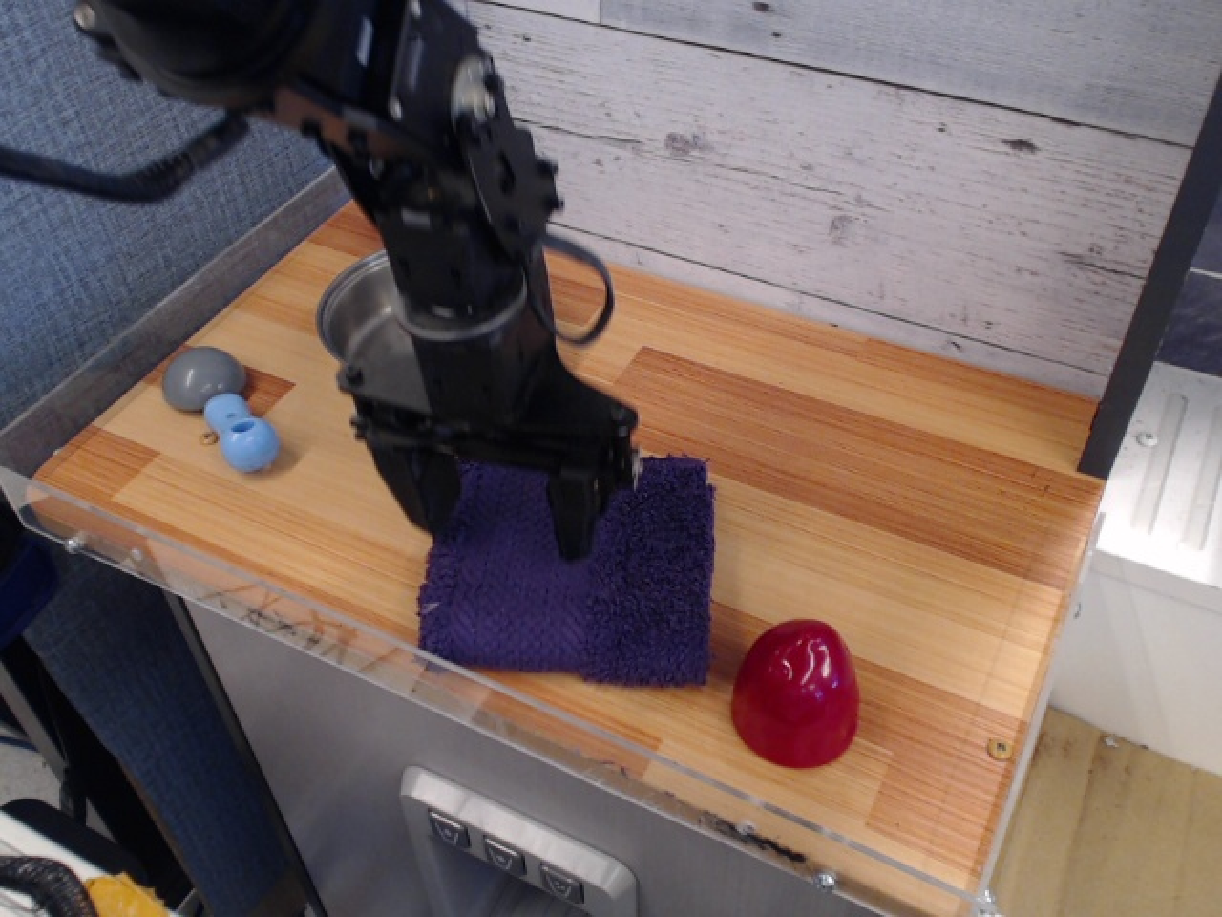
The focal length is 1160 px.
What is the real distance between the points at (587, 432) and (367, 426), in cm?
8.3
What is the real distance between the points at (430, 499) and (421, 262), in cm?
11.3
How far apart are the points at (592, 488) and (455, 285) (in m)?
0.084
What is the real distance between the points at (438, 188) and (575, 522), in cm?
12.3
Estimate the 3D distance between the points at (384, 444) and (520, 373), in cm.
5.7
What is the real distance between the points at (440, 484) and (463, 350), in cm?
8.6
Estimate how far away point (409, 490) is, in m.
0.399
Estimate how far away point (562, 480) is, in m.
0.369
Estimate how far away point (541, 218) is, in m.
0.331
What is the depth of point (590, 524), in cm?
38.5
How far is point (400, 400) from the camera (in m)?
0.374
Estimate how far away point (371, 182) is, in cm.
31.8
